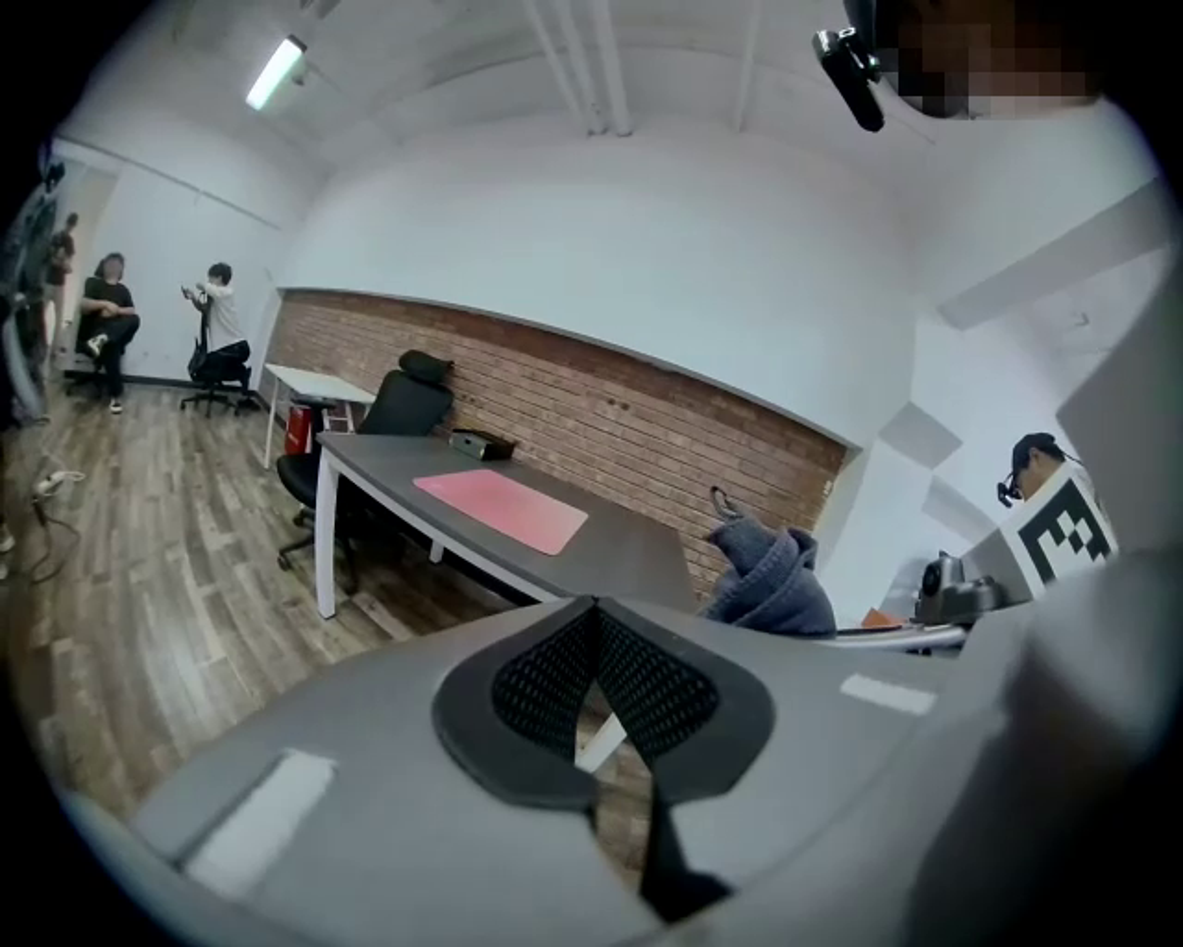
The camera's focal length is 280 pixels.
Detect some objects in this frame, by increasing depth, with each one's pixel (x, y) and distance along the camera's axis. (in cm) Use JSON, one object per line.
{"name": "pink desk mat", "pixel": [544, 524], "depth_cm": 77.7}
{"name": "black box", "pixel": [477, 444], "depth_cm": 115.9}
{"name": "black office chair", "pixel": [411, 400], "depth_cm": 135.9}

